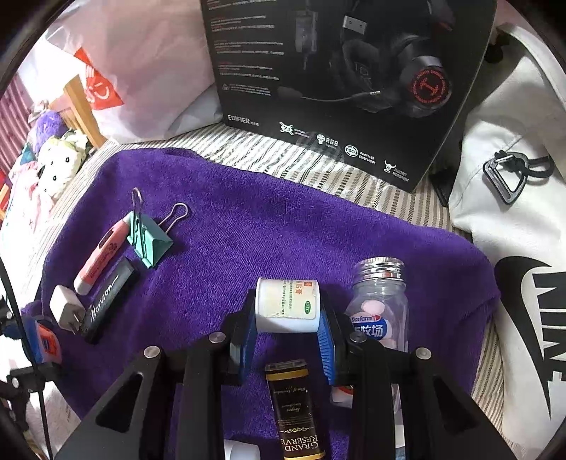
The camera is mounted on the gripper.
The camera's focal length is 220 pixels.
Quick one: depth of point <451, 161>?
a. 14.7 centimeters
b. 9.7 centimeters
a

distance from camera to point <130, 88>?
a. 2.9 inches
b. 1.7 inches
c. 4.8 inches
c

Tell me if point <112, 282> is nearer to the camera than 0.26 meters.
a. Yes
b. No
a

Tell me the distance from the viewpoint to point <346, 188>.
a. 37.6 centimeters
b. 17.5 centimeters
b

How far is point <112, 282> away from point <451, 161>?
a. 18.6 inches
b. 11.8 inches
b

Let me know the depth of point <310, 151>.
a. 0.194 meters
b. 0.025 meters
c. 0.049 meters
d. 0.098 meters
a

